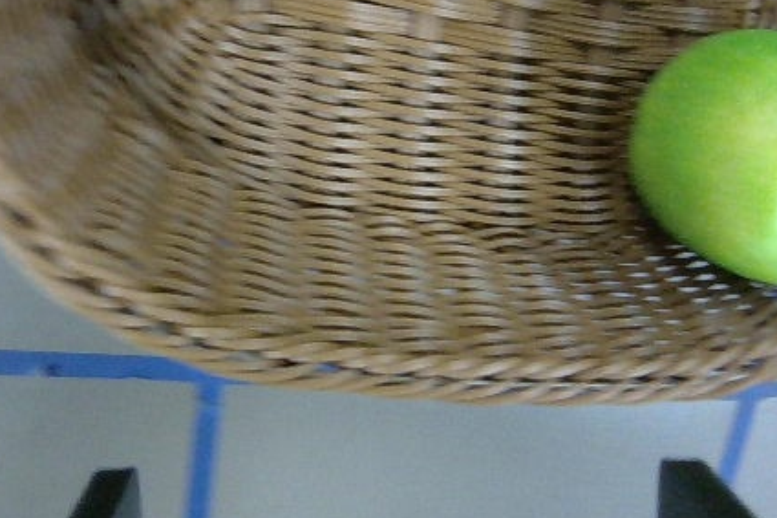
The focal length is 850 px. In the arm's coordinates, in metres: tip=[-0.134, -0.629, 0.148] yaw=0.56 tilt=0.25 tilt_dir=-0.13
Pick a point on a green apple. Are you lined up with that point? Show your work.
Green apple: at (772, 149)
Where the gripper would land: (304, 282)
Offset right in the picture ≈ 0.140 m
Offset up in the picture ≈ 0.039 m
Picture right, in the arm's axes = (cos(yaw), sin(yaw)) = (cos(0.56), sin(0.56)) = (0.847, 0.531)
Picture up, in the arm's axes = (-sin(yaw), cos(yaw)) = (-0.531, 0.847)
Move = offset right · picture right + offset up · picture up = 0.140 · (0.847, 0.531) + 0.039 · (-0.531, 0.847) = (0.098, 0.107) m
Goal = tip + move = (-0.134, -0.629) + (0.098, 0.107) = (-0.036, -0.522) m
Distance to move = √(0.098² + 0.107²) = 0.145 m
Lined up (within 0.02 m)? 0.145 ≥ 0.02, so no
